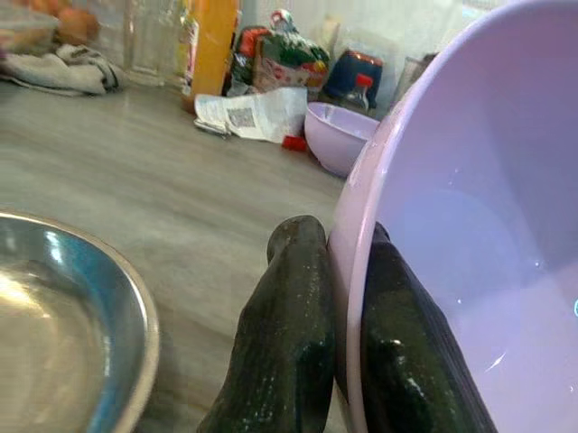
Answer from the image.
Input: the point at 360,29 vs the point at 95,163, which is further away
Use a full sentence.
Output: For the point at 360,29 versus the point at 95,163, the deeper object is the point at 360,29.
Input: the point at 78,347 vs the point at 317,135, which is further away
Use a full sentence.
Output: For the point at 78,347 versus the point at 317,135, the deeper object is the point at 317,135.
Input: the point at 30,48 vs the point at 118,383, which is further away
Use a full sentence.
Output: For the point at 30,48 versus the point at 118,383, the deeper object is the point at 30,48.
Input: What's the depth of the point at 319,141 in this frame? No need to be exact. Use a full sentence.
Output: In camera coordinates, the point at 319,141 has a depth of 0.43 m.
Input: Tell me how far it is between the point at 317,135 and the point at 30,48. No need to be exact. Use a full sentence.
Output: The distance from the point at 317,135 to the point at 30,48 is 0.39 m.
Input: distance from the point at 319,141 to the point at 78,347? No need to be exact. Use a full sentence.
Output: Measured point to point, the point at 319,141 and the point at 78,347 are 0.34 m apart.
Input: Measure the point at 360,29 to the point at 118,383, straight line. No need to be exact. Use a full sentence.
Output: Measured point to point, the point at 360,29 and the point at 118,383 are 0.58 m apart.
